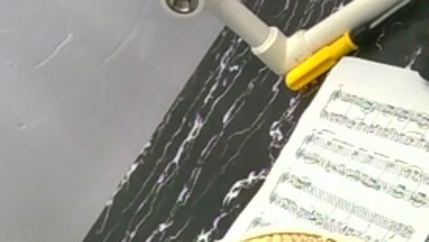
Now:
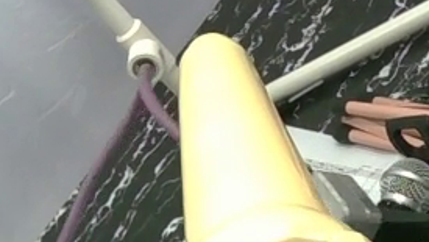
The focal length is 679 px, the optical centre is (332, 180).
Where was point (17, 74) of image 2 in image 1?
[73, 14]
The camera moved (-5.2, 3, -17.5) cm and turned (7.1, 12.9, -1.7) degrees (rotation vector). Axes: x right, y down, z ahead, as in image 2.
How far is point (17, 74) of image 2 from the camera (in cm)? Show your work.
Same point in image 1: (73, 14)
Lens distortion: small
With the camera's turn undone = (73, 14) rotated by (-7.1, -12.9, 1.7) degrees = (-108, 76)
Disparity in x = -108 - 17 = -125 px
Pixels from centre = -108 - 332 = -440 px
Depth = (focal length × move right - pixels from centre × move ahead) / disparity = (679 × (-5.2) - (-440) × (-17.5)) / (-125) = (-3530.8 - 7700) / (-125) = -11230.8 / (-125) = 89.8 cm
